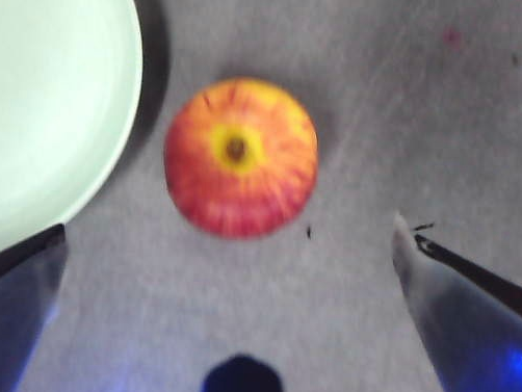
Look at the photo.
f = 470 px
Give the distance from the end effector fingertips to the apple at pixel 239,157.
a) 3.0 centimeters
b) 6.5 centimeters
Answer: b
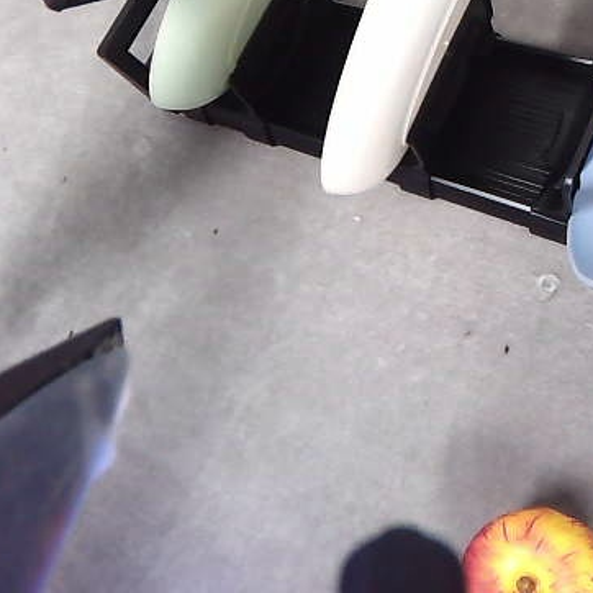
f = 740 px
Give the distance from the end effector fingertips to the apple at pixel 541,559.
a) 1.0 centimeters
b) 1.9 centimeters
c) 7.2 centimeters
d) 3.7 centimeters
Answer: c
